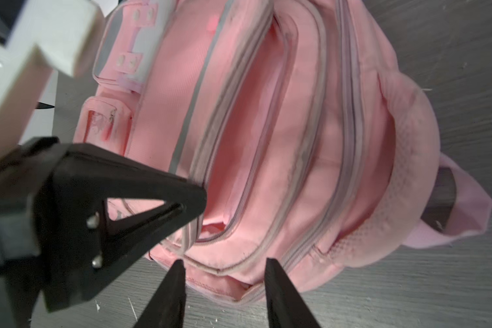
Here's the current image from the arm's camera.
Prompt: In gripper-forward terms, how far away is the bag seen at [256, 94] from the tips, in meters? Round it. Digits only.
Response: 0.09

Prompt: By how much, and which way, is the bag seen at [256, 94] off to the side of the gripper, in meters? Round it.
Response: 0.02 right

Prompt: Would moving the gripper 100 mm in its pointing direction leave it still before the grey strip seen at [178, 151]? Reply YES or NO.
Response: NO

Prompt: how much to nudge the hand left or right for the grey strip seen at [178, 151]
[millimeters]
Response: 33 left

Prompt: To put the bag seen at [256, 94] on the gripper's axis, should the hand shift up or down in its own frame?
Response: up

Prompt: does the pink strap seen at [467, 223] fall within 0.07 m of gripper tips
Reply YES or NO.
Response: NO

